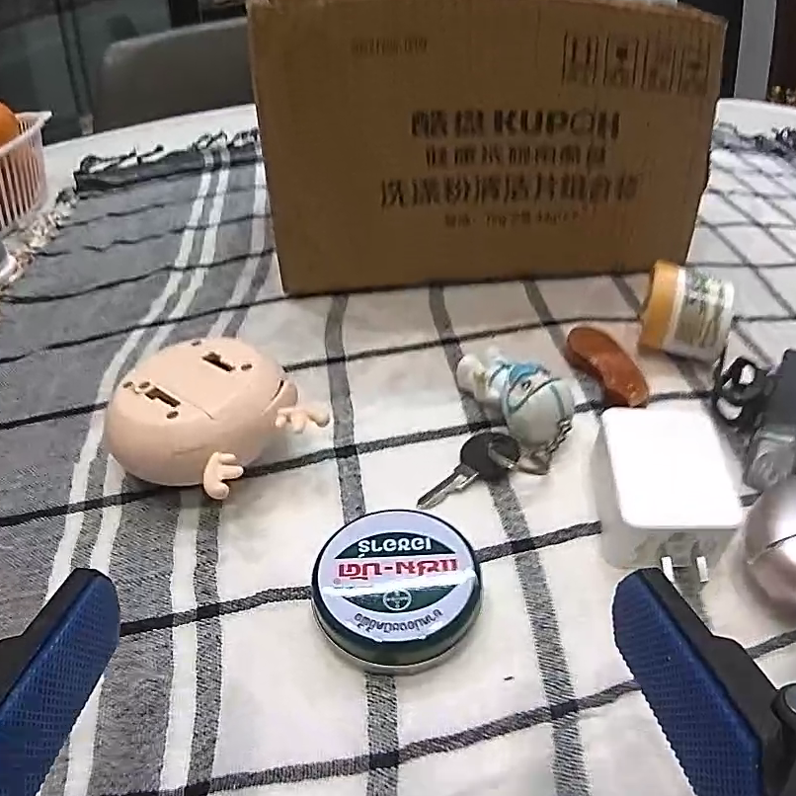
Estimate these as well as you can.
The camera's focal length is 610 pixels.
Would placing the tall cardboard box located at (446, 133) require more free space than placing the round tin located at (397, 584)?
yes
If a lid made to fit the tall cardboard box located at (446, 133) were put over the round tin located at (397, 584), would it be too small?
no
